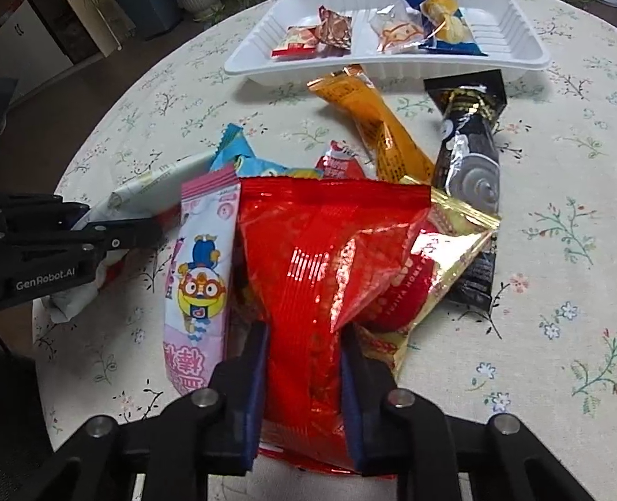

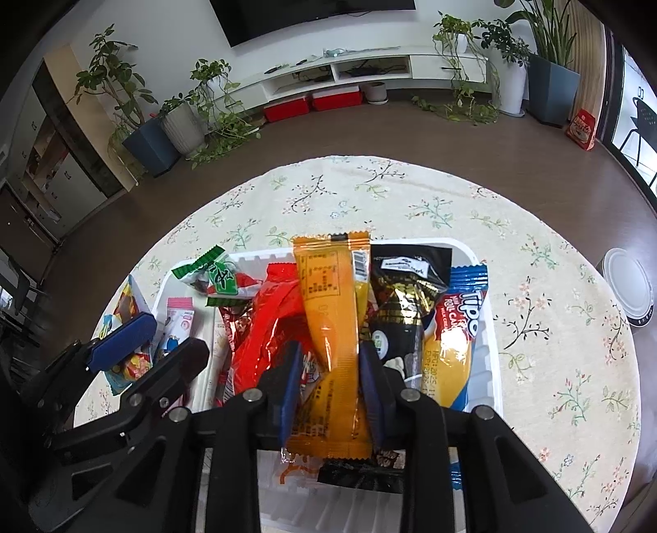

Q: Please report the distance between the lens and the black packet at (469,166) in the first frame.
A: That's 6.2in.
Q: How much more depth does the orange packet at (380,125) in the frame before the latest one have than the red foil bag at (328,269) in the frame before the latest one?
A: The orange packet at (380,125) in the frame before the latest one is 3.4in farther back.
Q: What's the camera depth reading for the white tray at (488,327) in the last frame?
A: About 4.9in.
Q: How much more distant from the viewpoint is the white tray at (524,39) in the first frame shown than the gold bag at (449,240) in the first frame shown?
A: by 3.5in
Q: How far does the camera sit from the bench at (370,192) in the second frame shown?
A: Roughly 9.5in from the viewpoint.
